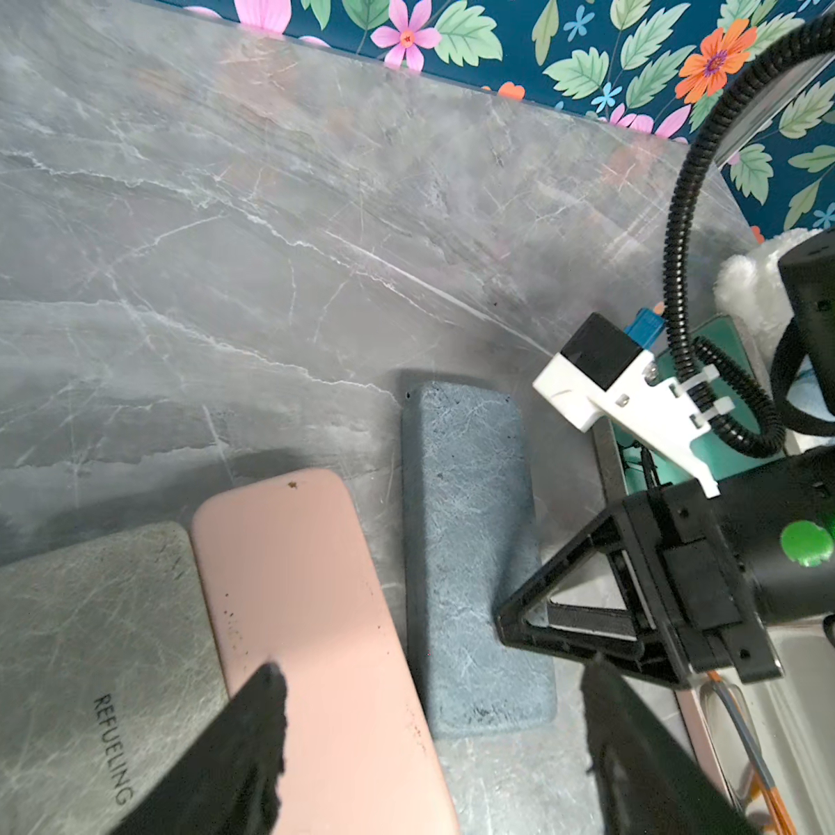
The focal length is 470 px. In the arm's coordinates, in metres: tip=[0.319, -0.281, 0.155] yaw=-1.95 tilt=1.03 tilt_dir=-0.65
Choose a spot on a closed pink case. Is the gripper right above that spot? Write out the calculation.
Closed pink case: at (297, 601)
Going straight down, the gripper lands at: (335, 684)
Error right in the picture ≈ -0.019 m
Error up in the picture ≈ 0.028 m
Picture right, in the arm's axes = (cos(yaw), sin(yaw)) = (cos(-1.95), sin(-1.95)) = (-0.370, -0.929)
Picture up, in the arm's axes = (-sin(yaw), cos(yaw)) = (0.929, -0.370)
Move = error right × picture right + error up × picture up = -0.019 × (-0.370, -0.929) + 0.028 × (0.929, -0.370) = (0.033, 0.007) m
Target = tip + move = (0.319, -0.281) + (0.033, 0.007) = (0.352, -0.274) m
Length of the move = √(0.033² + 0.007²) = 0.034 m
Lined up (within 0.02 m)? 0.034 ≥ 0.02, so no
